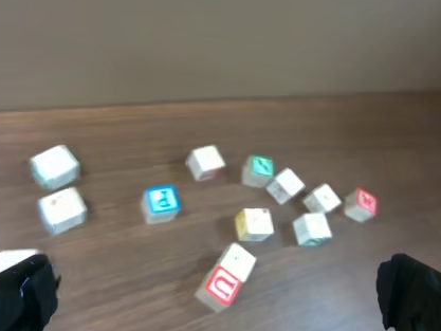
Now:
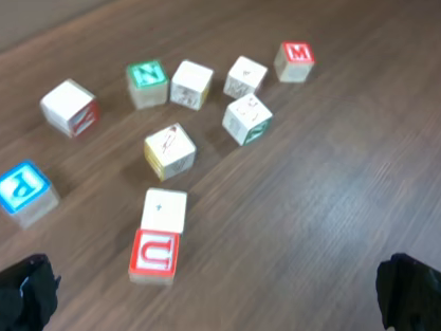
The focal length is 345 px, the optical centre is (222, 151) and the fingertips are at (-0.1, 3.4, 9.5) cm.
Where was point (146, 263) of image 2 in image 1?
[215, 289]
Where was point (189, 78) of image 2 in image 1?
[287, 182]
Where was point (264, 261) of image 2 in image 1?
out of view
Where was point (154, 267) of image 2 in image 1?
[219, 294]
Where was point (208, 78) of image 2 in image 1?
[299, 189]
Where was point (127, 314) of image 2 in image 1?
[184, 315]
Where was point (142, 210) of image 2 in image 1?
[222, 253]
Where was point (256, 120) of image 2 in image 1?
[318, 233]
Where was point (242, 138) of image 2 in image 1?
[302, 240]
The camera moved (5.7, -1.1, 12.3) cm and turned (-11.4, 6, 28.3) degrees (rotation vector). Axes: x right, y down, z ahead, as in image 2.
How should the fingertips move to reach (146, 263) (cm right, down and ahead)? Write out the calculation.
Match in image 1: (215, 289)
Lens distortion: small
Without the rotation = (215, 289) rotated by (11.4, -6, -28.3) degrees = (228, 213)
Parallax in x = 228 − 146 = 82 px
Pixels from centre = 228 − 222 = 6 px
Depth = (focal length × move right − pixels from centre × move ahead) / parallax = (345 × 5.7 − 6 × 12.3) / 82 = (1966.5 − 73.8) / 82 = 1892.7 / 82 = 23.1 cm
Right of the camera = (x − centre x) × depth / focal length = (146 − 222) × 23.1 / 345 = -5.1 cm
Down from the camera = (y − centre y) × depth / focal length = (263 − 151) × 23.1 / 345 = 7.5 cm
From the fingertips = (right, down, depth) − fingertips = (-5.1, 7.5, 23.1) − (-0.1, 3.4, 9.5) = (-5.0, 4.1, 13.6) cm
If I closed now, would that point be between the fingertips? no
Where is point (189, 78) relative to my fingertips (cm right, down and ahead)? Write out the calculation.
Match in image 1: (287, 182)
Lens distortion: small
Without the rotation = (287, 182) rotated by (11.4, -6, -28.3) degrees = (242, 90)
Parallax in x = 242 − 189 = 53 px
Pixels from centre = 242 − 222 = 20 px
Depth = (focal length × move right − pixels from centre × move ahead) / parallax = (345 × 5.7 − 20 × 12.3) / 53 = (1966.5 − 246) / 53 = 1720.5 / 53 = 32.5 cm
Right of the camera = (x − centre x) × depth / focal length = (189 − 222) × 32.5 / 345 = -3.1 cm
Down from the camera = (y − centre y) × depth / focal length = (78 − 151) × 32.5 / 345 = -6.9 cm
From the fingertips = (right, down, depth) − fingertips = (-3.1, -6.9, 32.5) − (-0.1, 3.4, 9.5) = (-3.0, -10.3, 23.0) cm
If I closed now, would that point be between the fingertips? no
